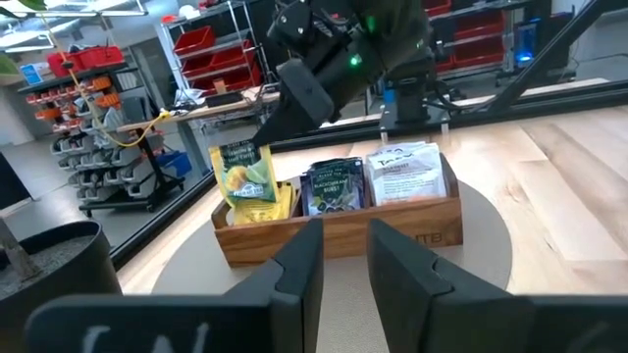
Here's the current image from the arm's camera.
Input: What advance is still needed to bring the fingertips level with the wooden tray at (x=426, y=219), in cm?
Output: 16.0
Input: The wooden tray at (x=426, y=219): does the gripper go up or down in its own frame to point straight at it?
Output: down
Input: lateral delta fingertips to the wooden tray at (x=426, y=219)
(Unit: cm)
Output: 8.8 right
